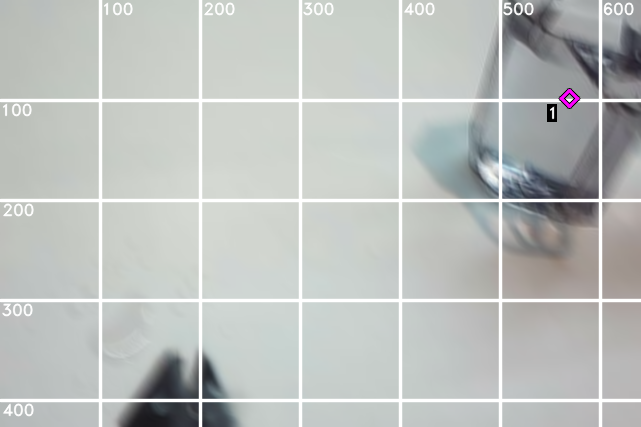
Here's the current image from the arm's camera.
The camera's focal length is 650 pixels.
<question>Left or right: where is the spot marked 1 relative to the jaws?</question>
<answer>Right.</answer>
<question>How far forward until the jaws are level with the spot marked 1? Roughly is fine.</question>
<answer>That'd be 20 centimetres.</answer>
